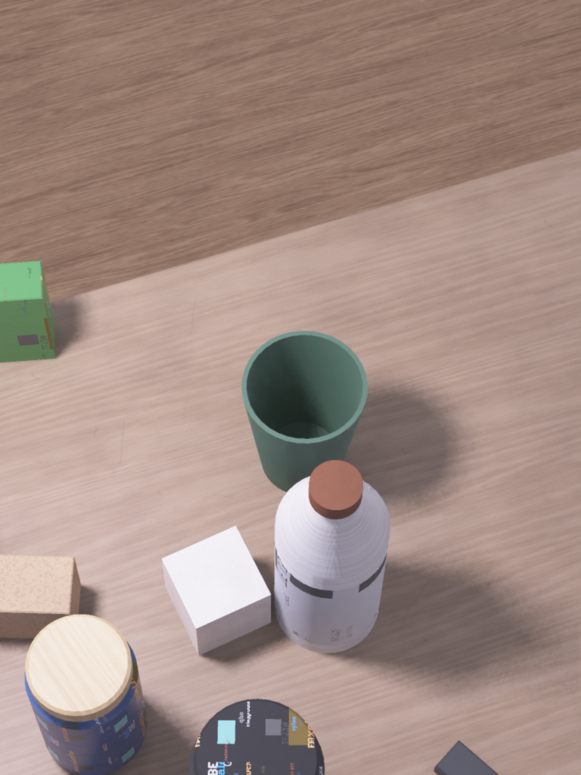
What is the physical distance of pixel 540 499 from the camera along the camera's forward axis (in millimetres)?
1239

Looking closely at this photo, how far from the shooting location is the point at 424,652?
119.2cm

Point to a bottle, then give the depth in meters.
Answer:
[330, 558], 1.068 meters

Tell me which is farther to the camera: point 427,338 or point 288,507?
point 427,338

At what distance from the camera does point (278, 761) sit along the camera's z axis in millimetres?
1041

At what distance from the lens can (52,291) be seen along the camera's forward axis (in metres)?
2.266

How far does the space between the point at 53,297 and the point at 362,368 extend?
1149 millimetres

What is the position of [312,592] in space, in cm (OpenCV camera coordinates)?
(1.2, 11.8, 110.0)

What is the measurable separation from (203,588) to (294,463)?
9.6 centimetres

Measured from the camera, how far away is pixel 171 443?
1255 millimetres

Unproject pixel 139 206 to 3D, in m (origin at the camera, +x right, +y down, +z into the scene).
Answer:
(-0.184, -0.220, 2.320)

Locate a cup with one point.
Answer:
(302, 403)

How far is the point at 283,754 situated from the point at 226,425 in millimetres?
283

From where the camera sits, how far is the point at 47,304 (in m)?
1.243

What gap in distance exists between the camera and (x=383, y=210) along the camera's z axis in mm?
1339

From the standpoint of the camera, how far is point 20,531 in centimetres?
122.5

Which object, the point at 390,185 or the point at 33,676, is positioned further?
the point at 390,185

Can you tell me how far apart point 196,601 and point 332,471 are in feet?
0.519

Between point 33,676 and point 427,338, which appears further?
point 427,338
